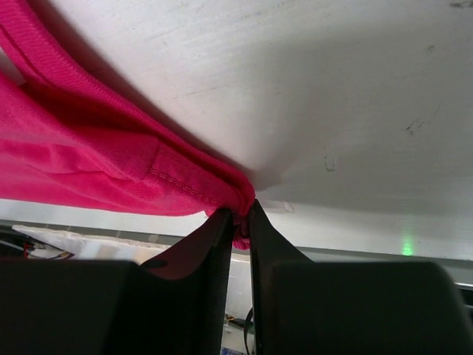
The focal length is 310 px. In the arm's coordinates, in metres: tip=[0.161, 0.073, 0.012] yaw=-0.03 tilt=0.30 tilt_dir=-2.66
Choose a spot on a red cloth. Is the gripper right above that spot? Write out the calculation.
Red cloth: pixel (80, 147)
Where the gripper would land: (241, 203)
Gap right in the image ≈ -0.059 m
Gap up in the image ≈ 0.039 m
Image right, in the arm's axes = (cos(yaw), sin(yaw)) = (cos(-0.03), sin(-0.03)) = (1.000, -0.030)
Image up, in the arm's axes = (-sin(yaw), cos(yaw)) = (0.030, 1.000)
Move = gap right · image right + gap up · image up = -0.059 · (1.000, -0.030) + 0.039 · (0.030, 1.000) = (-0.058, 0.041) m
Target = tip + move = (0.161, 0.073) + (-0.058, 0.041) = (0.103, 0.114) m
Distance to move = √((-0.058)² + 0.041²) = 0.071 m
Lined up (within 0.02 m)? 0.071 ≥ 0.02, so no
